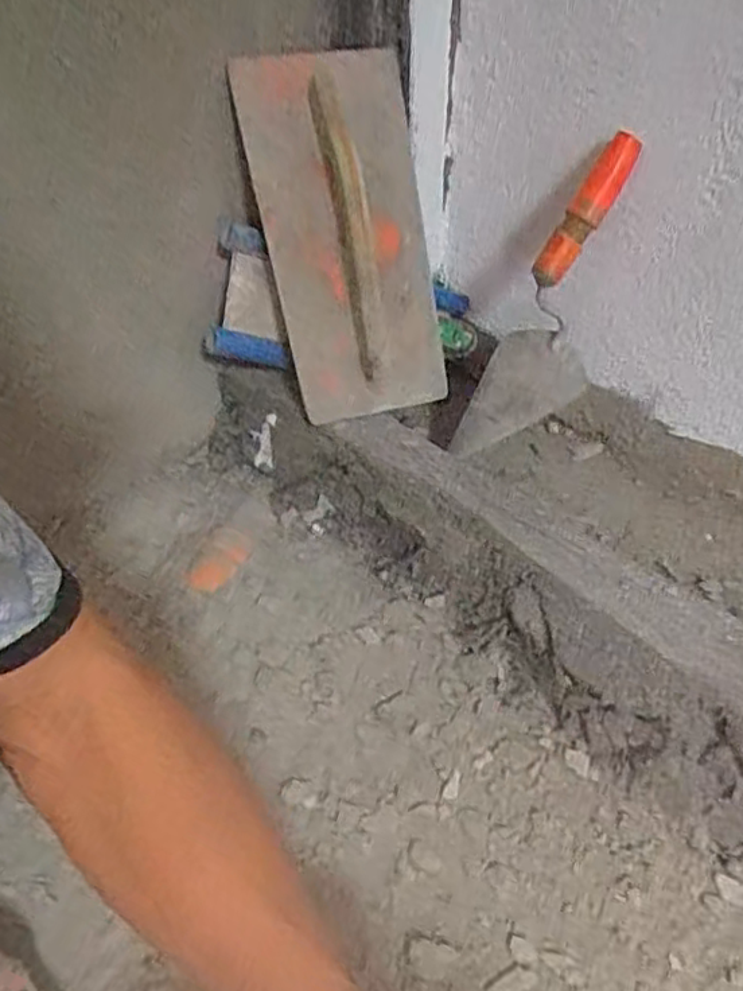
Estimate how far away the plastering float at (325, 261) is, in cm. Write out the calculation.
Endpoints: (308, 52), (378, 414)
Physical span: about 33.9 cm
Span in the image = sqrt((378 - 308)^2 + (414 - 52)^2) = 369 px
Focal length: about 790 px
Distance = focal length * physical span / span in the image = 790 * 33.9 / 369 = 72.6 cm
